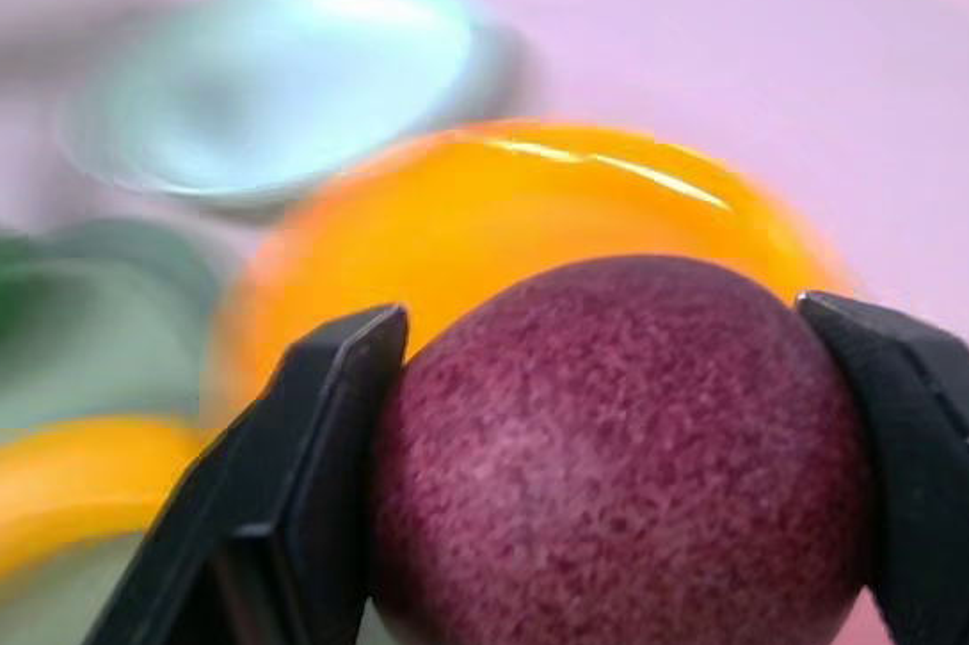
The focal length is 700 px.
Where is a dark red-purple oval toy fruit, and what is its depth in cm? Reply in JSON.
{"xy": [621, 489], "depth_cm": 6.7}
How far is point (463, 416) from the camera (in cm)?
7.3
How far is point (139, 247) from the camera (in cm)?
28.0
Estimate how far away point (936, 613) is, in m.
0.066
